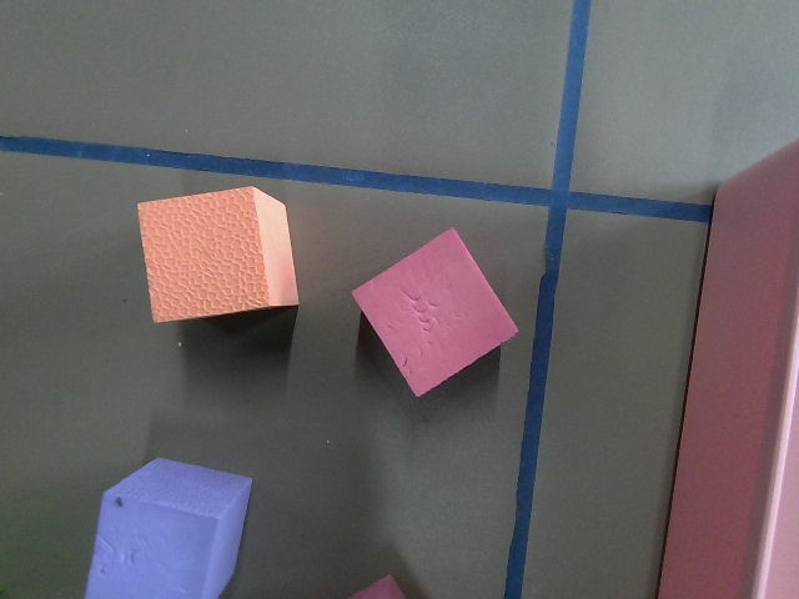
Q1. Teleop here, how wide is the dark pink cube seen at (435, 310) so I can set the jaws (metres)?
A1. Looks like 0.059 m.

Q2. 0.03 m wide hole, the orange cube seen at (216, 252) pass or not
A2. No

